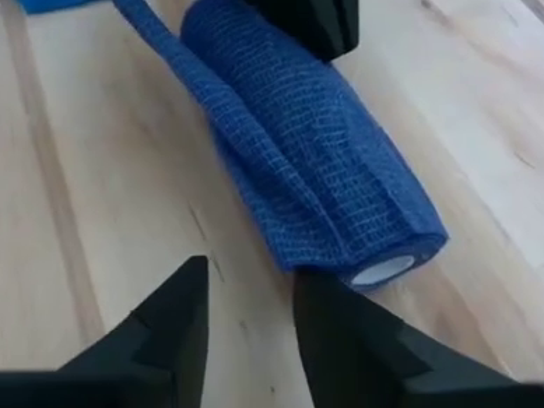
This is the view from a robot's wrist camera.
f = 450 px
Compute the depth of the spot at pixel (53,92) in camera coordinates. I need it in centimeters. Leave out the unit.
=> 14.8
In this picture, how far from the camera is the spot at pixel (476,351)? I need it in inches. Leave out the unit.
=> 5.4
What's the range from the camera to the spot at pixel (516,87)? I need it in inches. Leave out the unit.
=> 7.9
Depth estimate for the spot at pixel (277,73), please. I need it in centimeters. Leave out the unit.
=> 12.7
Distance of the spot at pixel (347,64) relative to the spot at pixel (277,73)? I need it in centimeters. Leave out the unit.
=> 6.7
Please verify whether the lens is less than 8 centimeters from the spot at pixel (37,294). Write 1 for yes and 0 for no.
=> 0
